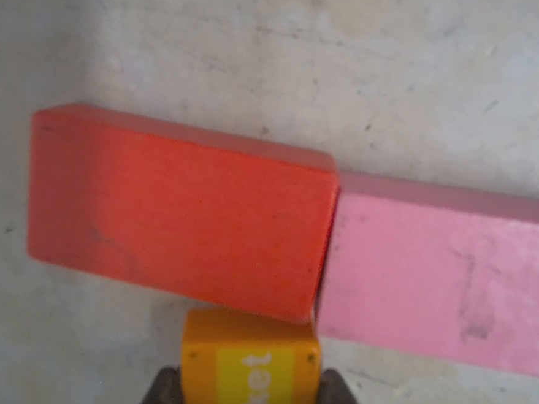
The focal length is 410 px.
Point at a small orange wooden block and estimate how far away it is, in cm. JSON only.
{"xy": [249, 359], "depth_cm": 7.6}
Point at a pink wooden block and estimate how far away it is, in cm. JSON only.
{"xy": [535, 287], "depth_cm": 7.0}
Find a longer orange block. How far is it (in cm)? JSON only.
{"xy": [187, 211], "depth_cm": 7.3}
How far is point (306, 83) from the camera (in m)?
0.08
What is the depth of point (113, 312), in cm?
9.6
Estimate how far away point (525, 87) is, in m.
0.08
